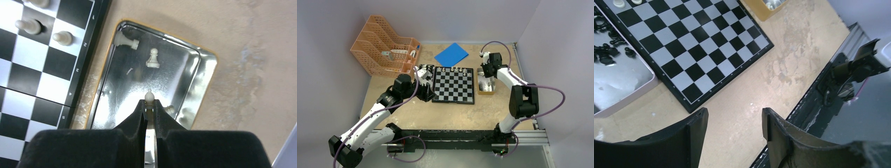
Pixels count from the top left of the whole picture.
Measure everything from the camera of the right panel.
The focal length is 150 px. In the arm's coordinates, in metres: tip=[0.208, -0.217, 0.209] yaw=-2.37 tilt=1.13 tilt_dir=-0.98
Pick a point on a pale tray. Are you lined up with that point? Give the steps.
Pale tray: pixel (625, 87)
Where the gripper would land, going straight down: (708, 119)
Gap right in the picture ≈ -0.156 m
Gap up in the picture ≈ 0.054 m
Picture right, in the arm's axes = (cos(yaw), sin(yaw)) = (cos(-2.37), sin(-2.37)) = (-0.717, -0.697)
Picture up, in the arm's axes = (-sin(yaw), cos(yaw)) = (0.697, -0.717)
Move = gap right · picture right + gap up · picture up = -0.156 · (-0.717, -0.697) + 0.054 · (0.697, -0.717) = (0.149, 0.070) m
Goal = tip + move = (0.208, -0.217) + (0.149, 0.070) = (0.357, -0.147) m
Length of the move = √(0.149² + 0.070²) = 0.165 m
Lined up (within 0.02 m)? 0.165 ≥ 0.02, so no
